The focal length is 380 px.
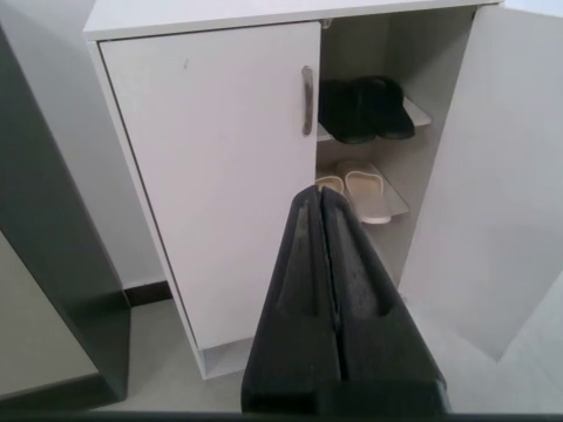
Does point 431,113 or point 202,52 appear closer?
point 202,52

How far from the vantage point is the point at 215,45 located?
413mm

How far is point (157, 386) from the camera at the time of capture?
83.2cm

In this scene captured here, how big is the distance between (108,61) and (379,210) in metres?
0.521

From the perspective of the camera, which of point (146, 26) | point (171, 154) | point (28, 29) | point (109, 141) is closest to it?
point (146, 26)

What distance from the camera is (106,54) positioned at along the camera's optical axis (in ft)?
1.290

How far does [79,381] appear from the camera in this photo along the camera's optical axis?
720 millimetres

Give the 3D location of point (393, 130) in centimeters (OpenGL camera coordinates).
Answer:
(17.7, 12.6, -59.9)

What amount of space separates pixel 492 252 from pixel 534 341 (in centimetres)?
42.9

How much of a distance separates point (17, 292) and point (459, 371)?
2.882 ft

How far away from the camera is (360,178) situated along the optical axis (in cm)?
78.9

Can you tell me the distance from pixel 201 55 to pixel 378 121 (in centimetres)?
31.1

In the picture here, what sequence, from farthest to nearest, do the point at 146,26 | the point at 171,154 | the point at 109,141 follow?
the point at 109,141
the point at 171,154
the point at 146,26

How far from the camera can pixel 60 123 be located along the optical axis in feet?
2.239

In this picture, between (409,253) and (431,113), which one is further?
(409,253)

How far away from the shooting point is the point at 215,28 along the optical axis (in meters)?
0.406

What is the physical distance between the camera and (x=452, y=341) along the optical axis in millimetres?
900

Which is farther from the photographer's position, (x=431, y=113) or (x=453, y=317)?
(x=453, y=317)

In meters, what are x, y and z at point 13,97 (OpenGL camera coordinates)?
(-0.395, 0.167, -0.568)

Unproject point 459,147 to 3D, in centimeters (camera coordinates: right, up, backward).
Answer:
(28.5, 10.2, -60.6)

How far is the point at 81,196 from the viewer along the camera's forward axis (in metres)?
0.782

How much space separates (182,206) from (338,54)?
442 millimetres

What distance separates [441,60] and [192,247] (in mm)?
478
